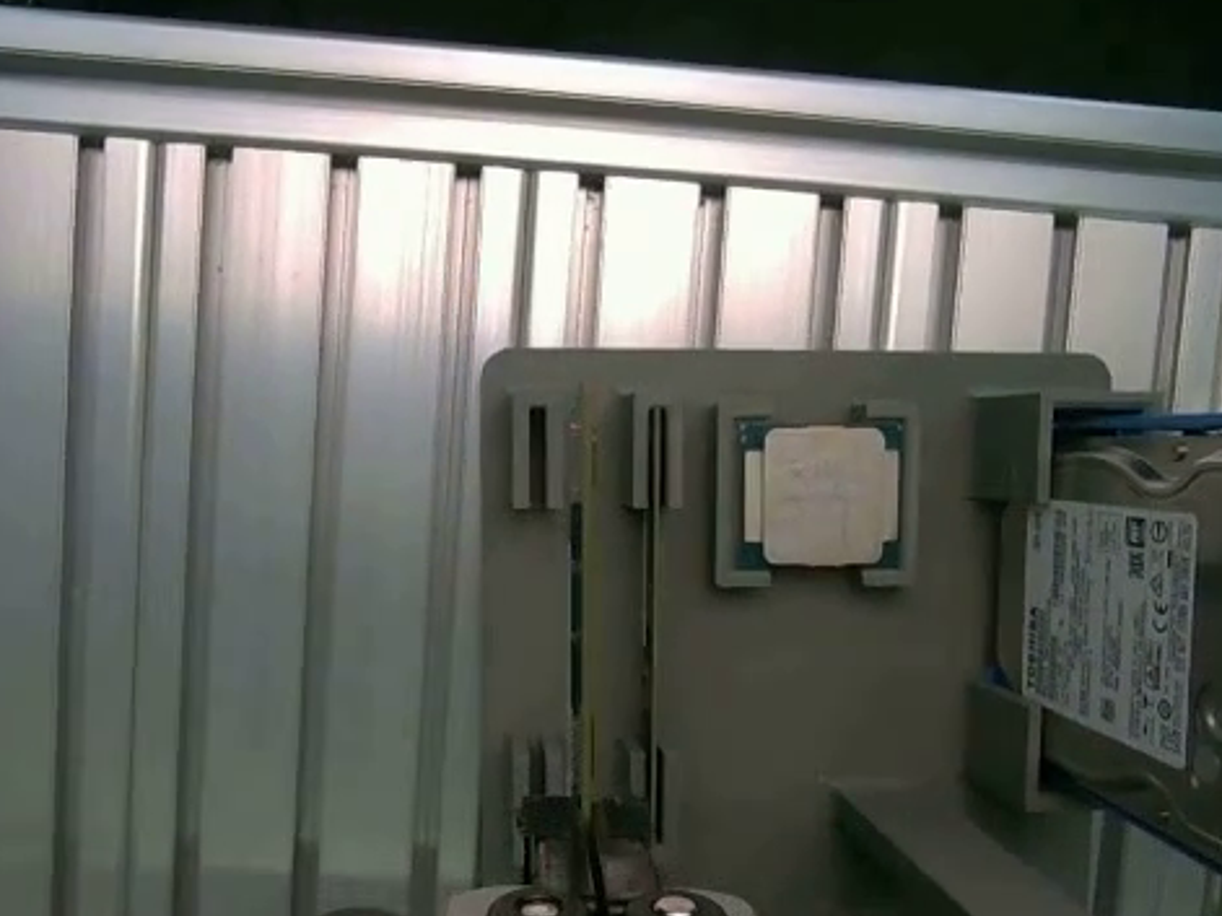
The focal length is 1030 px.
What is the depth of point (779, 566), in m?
0.325
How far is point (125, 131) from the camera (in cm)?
32.3
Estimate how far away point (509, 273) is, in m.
0.332
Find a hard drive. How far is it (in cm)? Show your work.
Position in the image: (1179, 590)
Edges: (1175, 437), (1175, 839)
Size in the image = 839 - 437 = 402 px
Physical size ≈ 10.0 cm
Depth = focal length × physical size / size in the image = 1030 × 10.0 / 402 = 25.6 cm
